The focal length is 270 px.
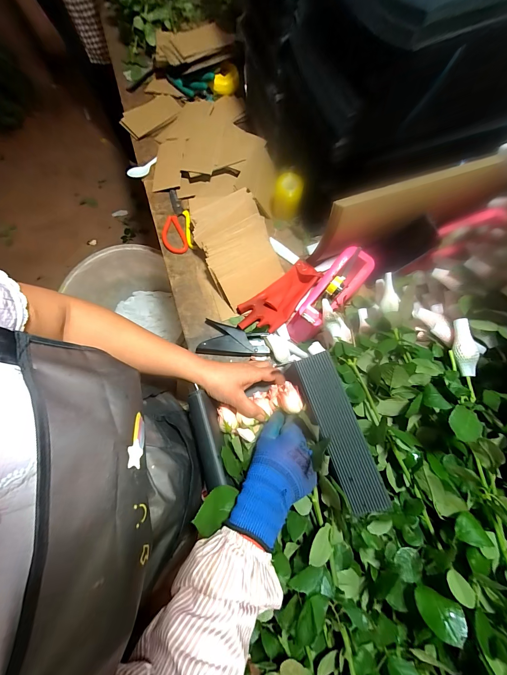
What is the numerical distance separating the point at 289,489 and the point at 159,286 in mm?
1217

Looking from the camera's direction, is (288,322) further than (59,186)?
No

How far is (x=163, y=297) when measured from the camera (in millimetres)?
1396

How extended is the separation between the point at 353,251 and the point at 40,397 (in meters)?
0.529

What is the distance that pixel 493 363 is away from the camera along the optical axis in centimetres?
43.5

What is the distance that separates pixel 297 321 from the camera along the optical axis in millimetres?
577

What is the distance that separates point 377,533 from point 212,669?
283 mm

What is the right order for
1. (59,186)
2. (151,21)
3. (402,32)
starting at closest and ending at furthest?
(402,32) → (151,21) → (59,186)

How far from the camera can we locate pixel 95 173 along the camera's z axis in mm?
1696

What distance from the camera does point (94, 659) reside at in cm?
17.5

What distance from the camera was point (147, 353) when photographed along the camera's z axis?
394 mm

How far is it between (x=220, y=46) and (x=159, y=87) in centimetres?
19.8

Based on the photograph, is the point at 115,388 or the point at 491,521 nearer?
the point at 115,388

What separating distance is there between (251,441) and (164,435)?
136 mm

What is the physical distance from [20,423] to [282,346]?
0.445 metres

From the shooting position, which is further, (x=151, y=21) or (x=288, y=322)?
(x=151, y=21)

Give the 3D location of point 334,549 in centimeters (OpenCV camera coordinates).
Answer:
(11.7, 30.7, 39.3)

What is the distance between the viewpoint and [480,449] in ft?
1.169

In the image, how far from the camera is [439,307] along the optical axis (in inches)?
19.31

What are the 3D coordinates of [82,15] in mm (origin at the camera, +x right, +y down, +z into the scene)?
(-619, -1168, 970)

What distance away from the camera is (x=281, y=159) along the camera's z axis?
2.159ft

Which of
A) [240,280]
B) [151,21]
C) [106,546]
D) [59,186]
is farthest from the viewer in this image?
[59,186]

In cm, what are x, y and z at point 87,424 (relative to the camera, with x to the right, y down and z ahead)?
(-12.9, 6.8, 20.9)
